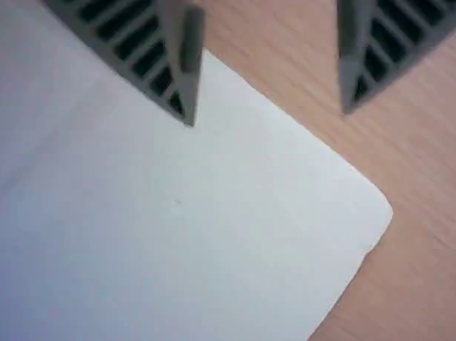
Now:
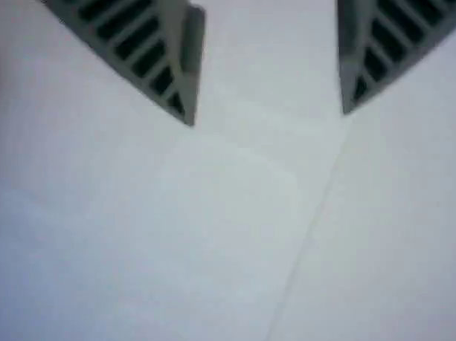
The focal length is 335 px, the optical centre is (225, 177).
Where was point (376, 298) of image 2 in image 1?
out of view
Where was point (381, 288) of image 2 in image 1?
out of view
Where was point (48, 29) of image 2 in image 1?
out of view
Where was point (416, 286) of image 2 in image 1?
out of view
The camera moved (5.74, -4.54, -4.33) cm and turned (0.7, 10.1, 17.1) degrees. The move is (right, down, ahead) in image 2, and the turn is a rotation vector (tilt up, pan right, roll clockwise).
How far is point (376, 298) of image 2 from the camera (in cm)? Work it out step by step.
Match in image 1: out of view, so can't triangulate
Estimated depth ≈ 26.1 cm
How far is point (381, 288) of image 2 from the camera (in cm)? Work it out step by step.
Match in image 1: out of view, so can't triangulate
Estimated depth ≈ 26.0 cm
